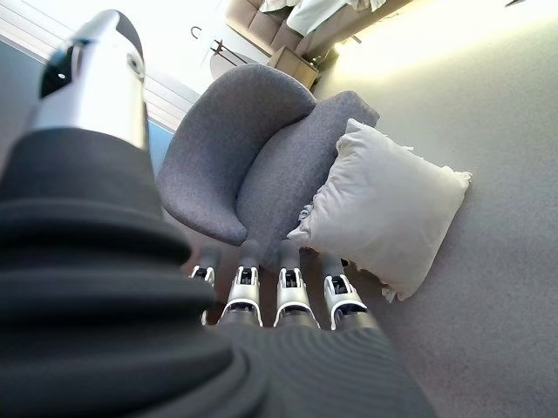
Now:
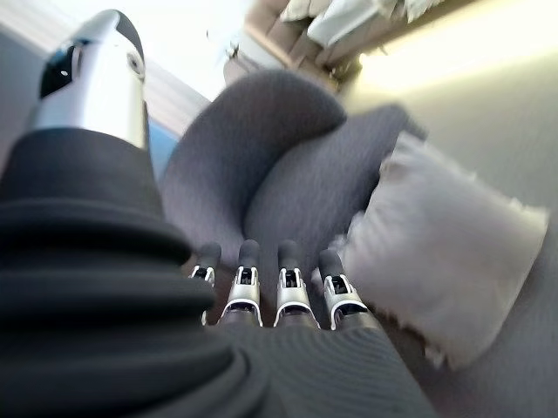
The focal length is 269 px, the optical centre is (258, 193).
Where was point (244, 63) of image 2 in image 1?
[228, 55]
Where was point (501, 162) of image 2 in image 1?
[444, 135]
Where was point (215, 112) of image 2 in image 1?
[204, 106]
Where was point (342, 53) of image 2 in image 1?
[319, 42]
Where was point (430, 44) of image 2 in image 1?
[395, 31]
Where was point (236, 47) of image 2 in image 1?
[220, 41]
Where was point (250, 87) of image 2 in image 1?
[232, 83]
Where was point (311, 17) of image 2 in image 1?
[290, 8]
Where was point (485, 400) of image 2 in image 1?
[422, 318]
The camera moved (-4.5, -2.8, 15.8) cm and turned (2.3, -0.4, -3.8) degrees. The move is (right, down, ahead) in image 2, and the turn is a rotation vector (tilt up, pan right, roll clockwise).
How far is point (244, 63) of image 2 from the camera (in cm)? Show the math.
Same point in image 1: (228, 55)
Lens distortion: small
With the camera's turn undone = (228, 55) rotated by (-2.3, 0.4, 3.8) degrees = (239, 67)
Shift in x = 239 - 244 = -5 px, too small to triangulate
Depth by eye ≈ 216.1 cm
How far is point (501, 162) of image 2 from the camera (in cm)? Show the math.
Same point in image 1: (444, 135)
Lens distortion: small
With the camera's turn undone = (444, 135) rotated by (-2.3, 0.4, 3.8) degrees = (449, 158)
Shift in x = 449 - 501 = -52 px
Pixels from centre = 449 - 258 = 191 px
Depth = (focal length · move right - pixels from centre · move ahead) / shift = (269 · (-4.5) - 191 · 15.8) / (-52) = (-1210.5 - 3017.8) / (-52) = -4228.3 / (-52) = 81.3 cm
